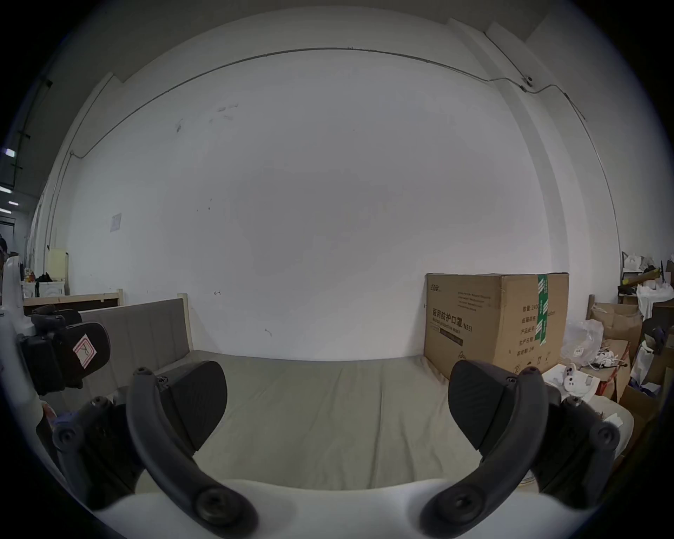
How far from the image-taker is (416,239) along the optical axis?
1.083 meters

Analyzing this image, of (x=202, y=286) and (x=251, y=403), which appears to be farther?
(x=202, y=286)

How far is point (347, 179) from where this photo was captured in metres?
1.088

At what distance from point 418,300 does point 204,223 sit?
4.624 ft

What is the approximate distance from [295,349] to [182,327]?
751 millimetres

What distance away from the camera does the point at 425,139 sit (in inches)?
42.56

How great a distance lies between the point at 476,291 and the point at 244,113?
5.981ft

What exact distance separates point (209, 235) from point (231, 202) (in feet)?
0.824

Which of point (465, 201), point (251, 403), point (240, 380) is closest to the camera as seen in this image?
point (251, 403)

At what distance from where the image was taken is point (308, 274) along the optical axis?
108.2 centimetres

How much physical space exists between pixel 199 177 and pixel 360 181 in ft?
3.678

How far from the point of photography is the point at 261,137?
109.5cm

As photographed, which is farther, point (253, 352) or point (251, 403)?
point (253, 352)

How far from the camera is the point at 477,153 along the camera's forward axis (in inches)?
42.00

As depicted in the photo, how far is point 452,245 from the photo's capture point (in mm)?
1080

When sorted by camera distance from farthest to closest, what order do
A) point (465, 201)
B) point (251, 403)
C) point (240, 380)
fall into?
point (465, 201) → point (240, 380) → point (251, 403)

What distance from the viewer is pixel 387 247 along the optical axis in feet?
3.553

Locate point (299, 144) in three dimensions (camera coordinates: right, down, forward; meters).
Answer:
(-0.235, -0.798, 1.094)

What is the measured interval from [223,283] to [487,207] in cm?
178.8

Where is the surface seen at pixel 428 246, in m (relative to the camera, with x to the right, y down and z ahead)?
(0.535, -0.134, 1.082)

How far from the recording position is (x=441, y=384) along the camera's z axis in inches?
28.06

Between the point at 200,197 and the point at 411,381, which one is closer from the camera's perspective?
the point at 411,381

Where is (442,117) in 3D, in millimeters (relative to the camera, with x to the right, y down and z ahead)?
(805, -1162, 1079)
